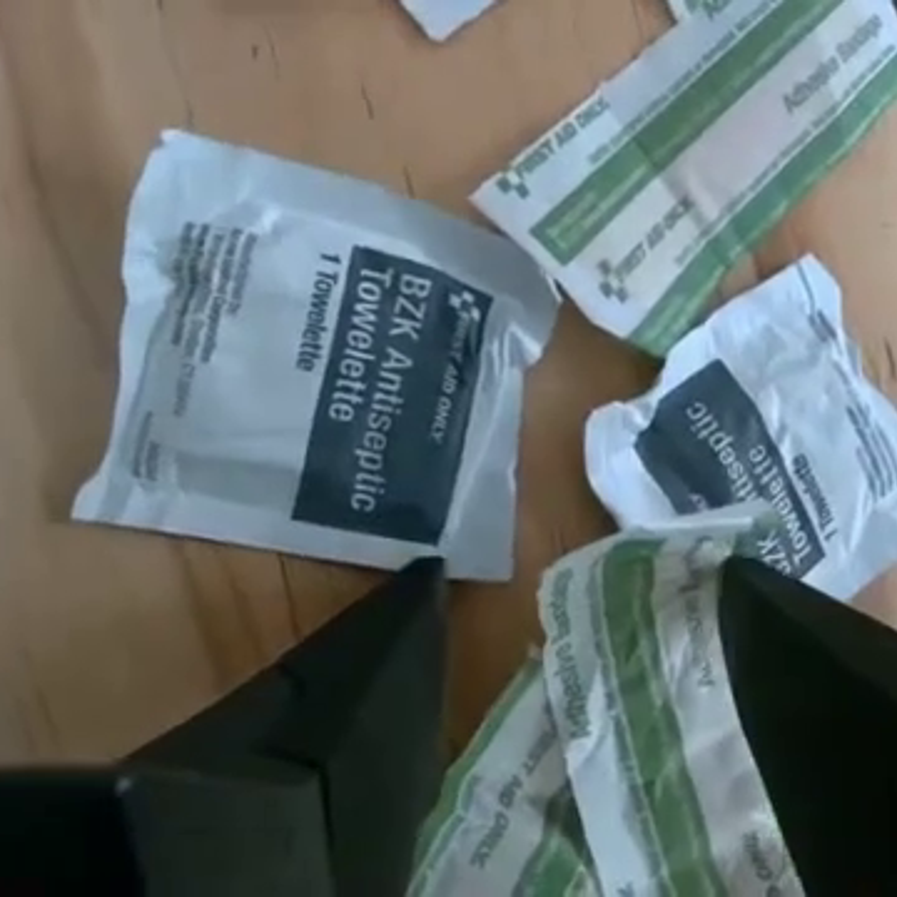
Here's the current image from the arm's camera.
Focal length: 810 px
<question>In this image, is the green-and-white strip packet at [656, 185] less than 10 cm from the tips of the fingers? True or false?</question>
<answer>true</answer>
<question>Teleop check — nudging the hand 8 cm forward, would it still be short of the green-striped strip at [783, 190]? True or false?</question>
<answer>false</answer>
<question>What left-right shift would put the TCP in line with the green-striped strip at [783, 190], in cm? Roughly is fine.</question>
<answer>3 cm to the right</answer>
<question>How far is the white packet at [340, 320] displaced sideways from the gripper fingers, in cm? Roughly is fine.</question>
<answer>3 cm to the left</answer>
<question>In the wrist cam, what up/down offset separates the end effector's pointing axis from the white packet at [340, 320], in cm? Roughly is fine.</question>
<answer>4 cm up</answer>
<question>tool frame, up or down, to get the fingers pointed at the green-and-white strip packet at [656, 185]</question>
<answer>up</answer>
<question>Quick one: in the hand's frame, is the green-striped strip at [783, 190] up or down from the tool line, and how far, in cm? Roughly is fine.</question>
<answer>5 cm up</answer>
